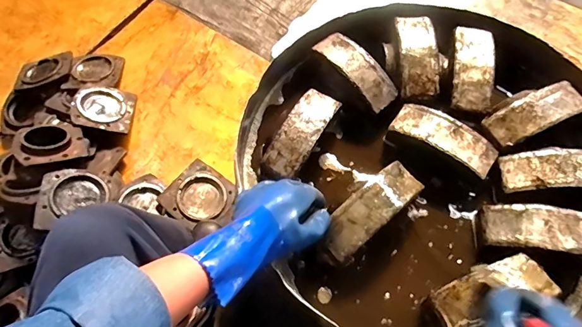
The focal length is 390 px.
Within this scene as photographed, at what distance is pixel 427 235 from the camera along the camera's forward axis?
593 mm

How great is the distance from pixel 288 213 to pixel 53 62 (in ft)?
4.352

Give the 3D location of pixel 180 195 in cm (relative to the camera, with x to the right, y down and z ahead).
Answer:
(-28.1, 8.1, 99.3)

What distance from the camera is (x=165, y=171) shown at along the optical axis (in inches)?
42.94

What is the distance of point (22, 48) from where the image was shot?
160.0 cm

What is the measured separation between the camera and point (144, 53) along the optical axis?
1.328 m

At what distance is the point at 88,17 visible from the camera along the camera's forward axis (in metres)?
1.529

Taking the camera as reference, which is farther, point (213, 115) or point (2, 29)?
point (2, 29)

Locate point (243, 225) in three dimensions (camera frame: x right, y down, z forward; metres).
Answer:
(-0.056, 0.073, 0.456)

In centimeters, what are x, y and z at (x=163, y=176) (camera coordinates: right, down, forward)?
(-35.4, 3.6, 108.3)

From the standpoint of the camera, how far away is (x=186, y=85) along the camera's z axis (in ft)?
4.049

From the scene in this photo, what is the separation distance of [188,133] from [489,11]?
41.03 inches

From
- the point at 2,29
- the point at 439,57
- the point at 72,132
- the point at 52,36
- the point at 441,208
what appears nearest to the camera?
the point at 441,208

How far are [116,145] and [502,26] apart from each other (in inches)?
39.60

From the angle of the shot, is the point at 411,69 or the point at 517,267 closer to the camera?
the point at 517,267

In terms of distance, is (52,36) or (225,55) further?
(52,36)

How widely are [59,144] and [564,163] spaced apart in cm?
109.7

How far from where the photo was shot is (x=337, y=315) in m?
0.555

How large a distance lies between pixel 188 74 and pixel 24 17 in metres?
1.092

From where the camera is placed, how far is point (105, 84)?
1.279 metres

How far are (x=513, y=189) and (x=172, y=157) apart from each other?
33.75 inches

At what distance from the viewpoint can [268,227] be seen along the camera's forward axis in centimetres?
47.0

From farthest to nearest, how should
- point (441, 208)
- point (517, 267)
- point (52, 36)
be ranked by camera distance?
point (52, 36) > point (441, 208) > point (517, 267)
